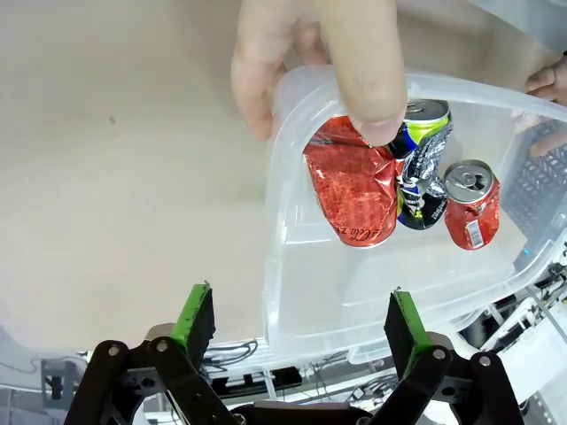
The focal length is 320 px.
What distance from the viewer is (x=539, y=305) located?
1345 millimetres

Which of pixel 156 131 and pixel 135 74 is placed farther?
pixel 156 131

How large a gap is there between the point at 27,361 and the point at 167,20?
2.893m

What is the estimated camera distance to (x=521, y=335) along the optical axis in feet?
4.494

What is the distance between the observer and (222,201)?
36.3cm

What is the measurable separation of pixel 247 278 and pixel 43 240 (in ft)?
0.948

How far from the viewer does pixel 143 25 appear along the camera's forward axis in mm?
224

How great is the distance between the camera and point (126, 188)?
0.318 m

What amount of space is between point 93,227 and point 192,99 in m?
0.194

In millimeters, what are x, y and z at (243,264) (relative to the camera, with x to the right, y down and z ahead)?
(-55, 65, 435)

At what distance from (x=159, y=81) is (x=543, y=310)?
1995mm

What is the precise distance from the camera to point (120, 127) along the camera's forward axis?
276 millimetres

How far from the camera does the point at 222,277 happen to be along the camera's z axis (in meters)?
0.443

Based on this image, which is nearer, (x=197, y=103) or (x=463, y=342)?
(x=197, y=103)

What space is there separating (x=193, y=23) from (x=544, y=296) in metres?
2.123

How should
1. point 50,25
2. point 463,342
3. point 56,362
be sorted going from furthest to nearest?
point 56,362 → point 463,342 → point 50,25

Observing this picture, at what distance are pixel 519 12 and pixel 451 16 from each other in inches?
5.34

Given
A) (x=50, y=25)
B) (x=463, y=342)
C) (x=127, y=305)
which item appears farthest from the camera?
(x=463, y=342)

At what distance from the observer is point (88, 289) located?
39.4 centimetres

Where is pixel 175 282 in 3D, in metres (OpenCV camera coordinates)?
(-0.150, 0.092, 0.426)

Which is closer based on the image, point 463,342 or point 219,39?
point 219,39

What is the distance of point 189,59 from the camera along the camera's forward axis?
25.6 centimetres

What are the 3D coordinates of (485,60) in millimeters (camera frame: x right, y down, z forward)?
(260, -201, 320)
